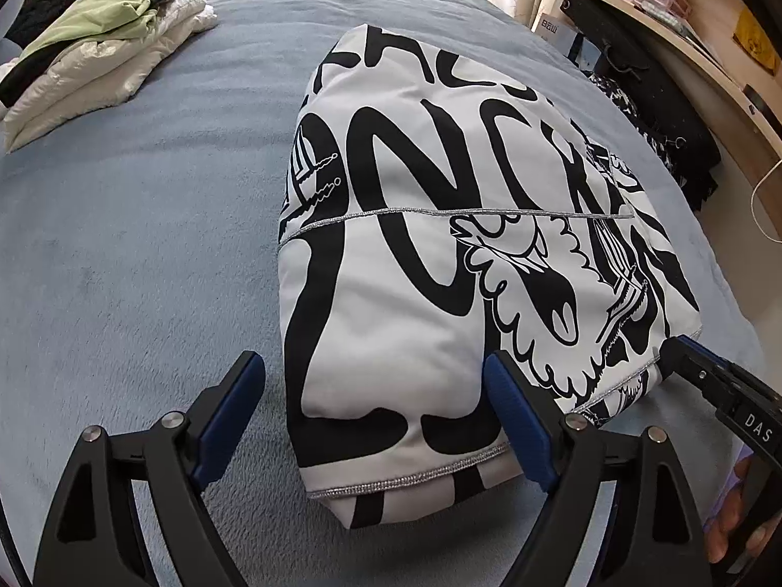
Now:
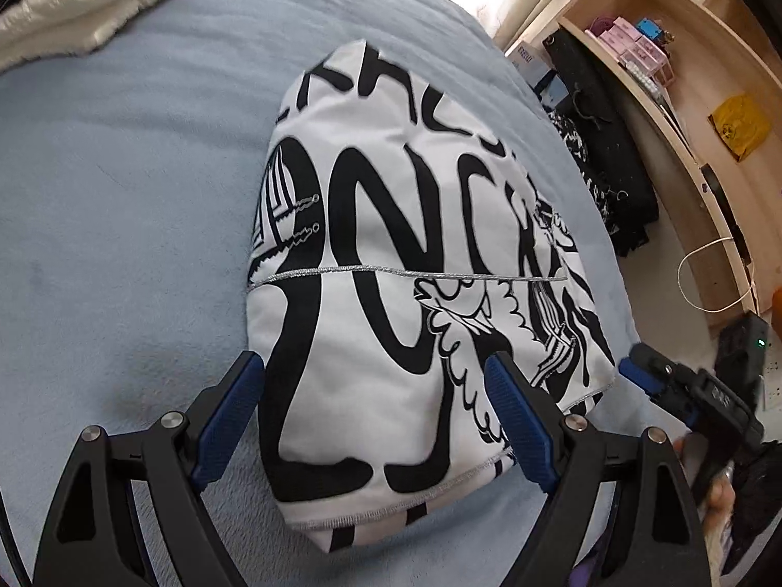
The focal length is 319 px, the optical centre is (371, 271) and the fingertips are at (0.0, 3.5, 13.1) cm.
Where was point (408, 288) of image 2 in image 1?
[443, 227]
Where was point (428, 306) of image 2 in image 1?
[467, 242]
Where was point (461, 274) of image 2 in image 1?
[503, 209]
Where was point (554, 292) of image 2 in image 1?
[621, 231]
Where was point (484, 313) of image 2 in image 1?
[539, 251]
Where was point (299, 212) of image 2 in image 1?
[320, 171]
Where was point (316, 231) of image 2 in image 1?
[339, 184]
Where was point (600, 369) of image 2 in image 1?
[682, 318]
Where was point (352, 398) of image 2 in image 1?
[381, 343]
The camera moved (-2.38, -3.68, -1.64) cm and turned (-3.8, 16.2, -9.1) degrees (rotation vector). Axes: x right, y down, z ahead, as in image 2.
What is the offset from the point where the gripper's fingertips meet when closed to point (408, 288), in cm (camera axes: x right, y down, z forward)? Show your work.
In image 1: (443, 227)
Lens distortion: small
Without the rotation = (443, 227) rotated by (3.8, -16.2, 9.1) degrees = (360, 211)
Disparity in y = 211 − 288 = -77 px
Pixels from centre = 211 − 271 = -60 px
Depth = (focal length × move down − pixels from centre × move ahead) ÷ disparity = (319 × (-3.68) − (-60) × (-1.64)) ÷ (-77) = (-1173.92 − 98.4) ÷ (-77) = -1272.32 ÷ (-77) = 16.5 cm
Right of the camera = (x − centre x) × depth ÷ focal length = (408 − 371) × 16.5 ÷ 319 = 1.9 cm
Down from the camera = (y − centre y) × depth ÷ focal length = (288 − 271) × 16.5 ÷ 319 = 0.9 cm
From the fingertips = (right, down, depth) − fingertips = (1.9, 0.9, 16.5) − (0.0, 3.5, 13.1) = (1.9, -2.6, 3.4) cm
Between the fingers? no
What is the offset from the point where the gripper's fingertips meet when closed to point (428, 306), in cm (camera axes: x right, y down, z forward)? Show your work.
In image 1: (467, 242)
Lens distortion: small
Without the rotation = (467, 242) rotated by (3.8, -16.2, 9.1) degrees = (380, 230)
Disparity in y = 230 − 306 = -76 px
Pixels from centre = 230 − 271 = -41 px
Depth = (focal length × move down − pixels from centre × move ahead) ÷ disparity = (319 × (-3.68) − (-41) × (-1.64)) ÷ (-76) = (-1173.92 − 67.24) ÷ (-76) = -1241.16 ÷ (-76) = 16.3 cm
Right of the camera = (x − centre x) × depth ÷ focal length = (428 − 371) × 16.3 ÷ 319 = 2.9 cm
Down from the camera = (y − centre y) × depth ÷ focal length = (306 − 271) × 16.3 ÷ 319 = 1.8 cm
From the fingertips = (right, down, depth) − fingertips = (2.9, 1.8, 16.3) − (0.0, 3.5, 13.1) = (2.9, -1.7, 3.2) cm
Between the fingers? no
